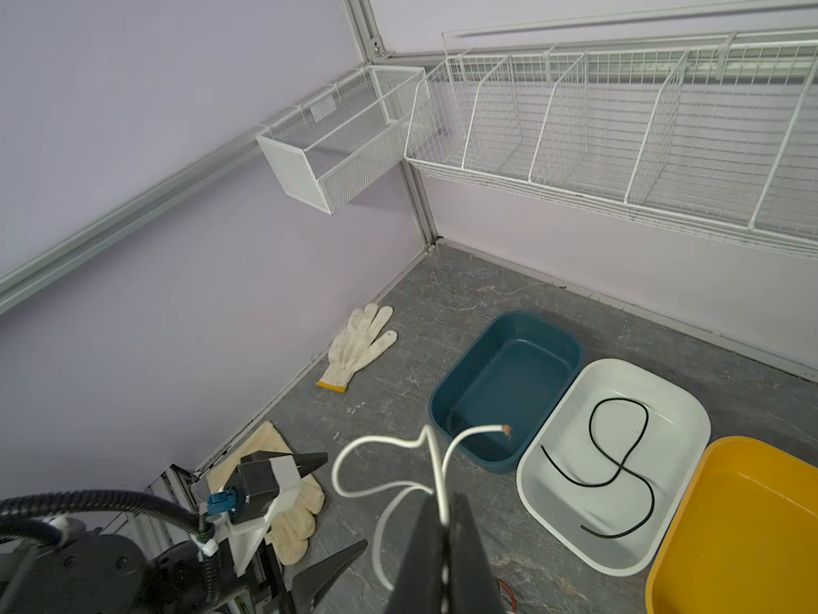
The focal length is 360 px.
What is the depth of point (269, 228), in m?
0.667
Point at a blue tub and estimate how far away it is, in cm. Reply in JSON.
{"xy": [506, 384], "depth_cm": 61.9}
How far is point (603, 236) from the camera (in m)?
0.637
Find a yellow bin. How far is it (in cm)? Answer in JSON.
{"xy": [779, 566], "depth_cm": 39.5}
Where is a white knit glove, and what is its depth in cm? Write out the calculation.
Location: (352, 351)
Edges: (330, 389), (388, 306)
Apparent size = √((388 − 330)² + (389 − 306)²) = 101 px
Actual size ≈ 20.8 cm
Depth = focal length × actual size / apparent size = 360 × 20.8 / 101 = 74.1 cm
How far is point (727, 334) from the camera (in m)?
0.589
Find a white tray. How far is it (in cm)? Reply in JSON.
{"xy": [610, 507], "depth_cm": 46.9}
